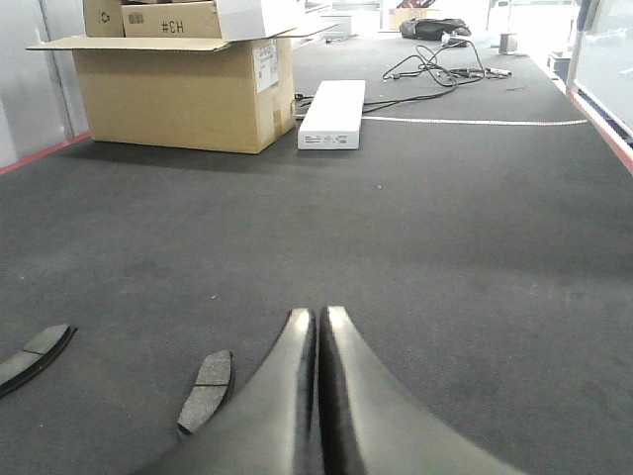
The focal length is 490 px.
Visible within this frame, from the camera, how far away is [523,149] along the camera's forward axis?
1.076m

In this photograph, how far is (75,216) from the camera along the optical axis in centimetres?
84.2

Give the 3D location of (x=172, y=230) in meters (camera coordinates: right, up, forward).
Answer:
(-0.230, -0.013, 0.783)

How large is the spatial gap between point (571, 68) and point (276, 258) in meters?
1.332

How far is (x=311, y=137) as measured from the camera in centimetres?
111.5

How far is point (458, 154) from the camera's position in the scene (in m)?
1.060

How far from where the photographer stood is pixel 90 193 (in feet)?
3.073

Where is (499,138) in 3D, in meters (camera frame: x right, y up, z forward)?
(0.433, 0.198, 1.155)

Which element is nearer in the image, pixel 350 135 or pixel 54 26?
pixel 350 135

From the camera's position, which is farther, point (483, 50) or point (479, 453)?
point (483, 50)

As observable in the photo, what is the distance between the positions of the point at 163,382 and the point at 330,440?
0.448m

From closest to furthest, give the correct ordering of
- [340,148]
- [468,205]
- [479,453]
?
[479,453]
[468,205]
[340,148]

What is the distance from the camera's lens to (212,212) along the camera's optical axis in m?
0.839

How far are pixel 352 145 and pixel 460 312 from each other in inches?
24.37

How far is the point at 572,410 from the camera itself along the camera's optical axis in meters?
0.437

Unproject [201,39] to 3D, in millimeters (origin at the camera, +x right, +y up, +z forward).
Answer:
(-238, 380, 1018)

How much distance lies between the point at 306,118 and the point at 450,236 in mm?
580

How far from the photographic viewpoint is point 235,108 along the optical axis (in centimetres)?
106.8

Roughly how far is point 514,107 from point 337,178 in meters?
0.727

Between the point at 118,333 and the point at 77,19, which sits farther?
the point at 77,19

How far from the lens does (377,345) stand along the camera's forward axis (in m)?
0.521

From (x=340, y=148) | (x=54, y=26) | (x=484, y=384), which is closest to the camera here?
(x=484, y=384)

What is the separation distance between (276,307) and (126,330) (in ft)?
0.566
